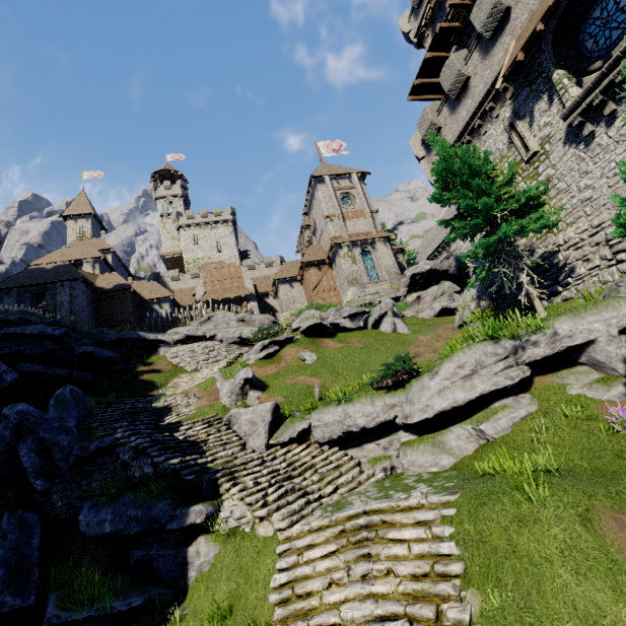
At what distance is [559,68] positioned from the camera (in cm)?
1354

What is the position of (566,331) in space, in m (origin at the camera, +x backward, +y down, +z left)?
(-8.75, 0.51, -6.90)

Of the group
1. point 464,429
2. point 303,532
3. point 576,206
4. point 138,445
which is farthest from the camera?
point 576,206

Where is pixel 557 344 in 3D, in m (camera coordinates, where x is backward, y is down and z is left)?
(-8.80, 0.87, -6.69)

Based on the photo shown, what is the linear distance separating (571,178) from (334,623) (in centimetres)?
1756

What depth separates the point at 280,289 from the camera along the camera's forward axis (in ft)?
125

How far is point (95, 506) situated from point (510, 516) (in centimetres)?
1169

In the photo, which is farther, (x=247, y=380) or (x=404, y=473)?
(x=247, y=380)

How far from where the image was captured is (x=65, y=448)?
12.6 meters

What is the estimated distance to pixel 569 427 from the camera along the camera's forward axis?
751 centimetres

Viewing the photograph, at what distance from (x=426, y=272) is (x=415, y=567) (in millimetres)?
26013

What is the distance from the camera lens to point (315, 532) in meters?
7.44

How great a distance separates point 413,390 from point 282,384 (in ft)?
27.1

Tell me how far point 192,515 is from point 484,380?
8816mm

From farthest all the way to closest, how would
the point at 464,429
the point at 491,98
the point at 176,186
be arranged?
the point at 176,186 → the point at 491,98 → the point at 464,429

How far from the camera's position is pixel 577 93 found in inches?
514

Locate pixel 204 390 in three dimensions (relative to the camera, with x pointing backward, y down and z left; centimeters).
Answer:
(-1741, 415, 581)

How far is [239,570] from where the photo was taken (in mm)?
7723

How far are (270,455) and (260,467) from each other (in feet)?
3.39

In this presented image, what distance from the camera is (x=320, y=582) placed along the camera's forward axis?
6.16 metres

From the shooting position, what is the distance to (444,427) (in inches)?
383

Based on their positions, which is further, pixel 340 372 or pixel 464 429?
pixel 340 372

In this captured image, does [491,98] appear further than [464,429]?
Yes
